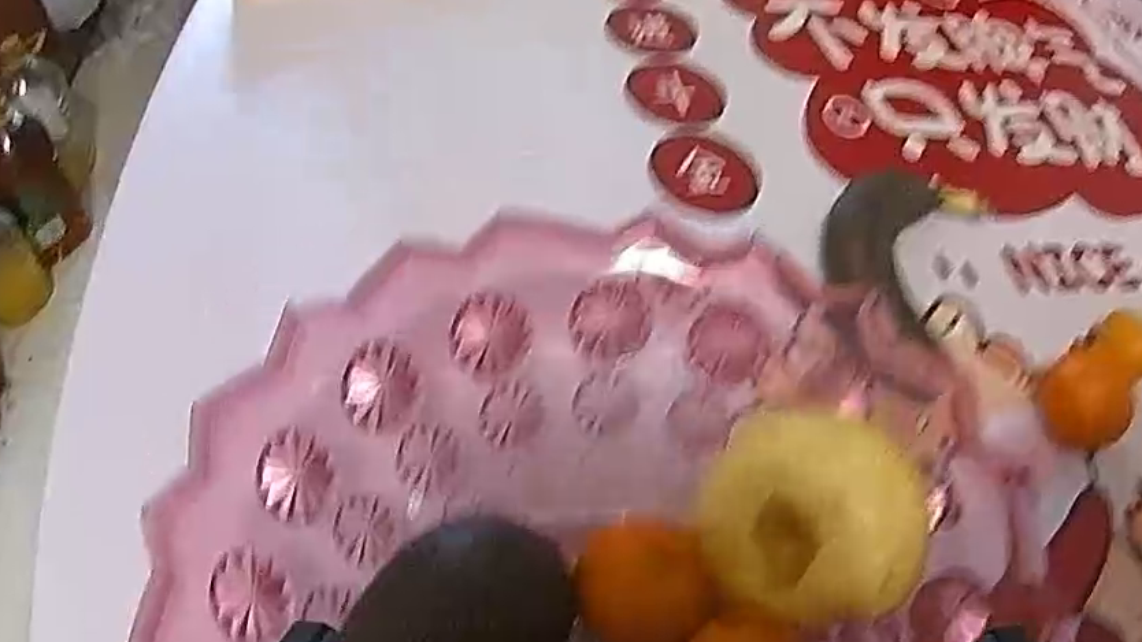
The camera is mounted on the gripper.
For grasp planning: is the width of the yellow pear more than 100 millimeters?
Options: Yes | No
No
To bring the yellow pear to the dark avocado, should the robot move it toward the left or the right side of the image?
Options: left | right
left
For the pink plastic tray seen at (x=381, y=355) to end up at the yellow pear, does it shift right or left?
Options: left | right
right
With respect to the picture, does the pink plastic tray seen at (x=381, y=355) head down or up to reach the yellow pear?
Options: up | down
down
